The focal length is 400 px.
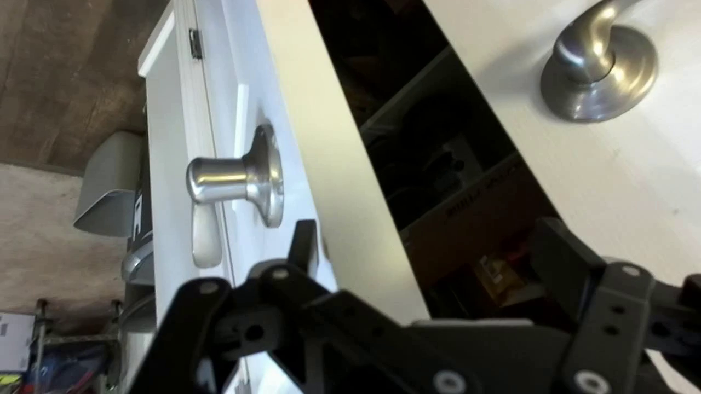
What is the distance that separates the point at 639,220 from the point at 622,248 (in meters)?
0.018

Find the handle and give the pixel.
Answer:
(235, 180)

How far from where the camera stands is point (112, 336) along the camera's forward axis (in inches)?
95.34

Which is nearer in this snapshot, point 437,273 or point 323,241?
point 323,241

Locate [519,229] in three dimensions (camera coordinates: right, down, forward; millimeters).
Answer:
(249, 47, 602)

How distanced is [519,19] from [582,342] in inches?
11.69

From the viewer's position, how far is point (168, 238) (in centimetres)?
81.1

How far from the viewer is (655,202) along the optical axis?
23.0 centimetres

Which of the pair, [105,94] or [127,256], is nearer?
[127,256]

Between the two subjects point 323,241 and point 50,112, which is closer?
point 323,241

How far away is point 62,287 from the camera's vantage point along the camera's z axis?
2123mm

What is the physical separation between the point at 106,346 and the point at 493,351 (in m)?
2.812

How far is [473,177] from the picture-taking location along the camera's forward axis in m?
1.021

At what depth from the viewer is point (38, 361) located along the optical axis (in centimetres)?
210.1

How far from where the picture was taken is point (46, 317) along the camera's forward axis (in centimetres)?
229.4

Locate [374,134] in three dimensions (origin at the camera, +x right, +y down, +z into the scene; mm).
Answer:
(53, -158, 1009)

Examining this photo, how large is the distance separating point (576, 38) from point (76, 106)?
1.435 metres

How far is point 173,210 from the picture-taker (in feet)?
2.660
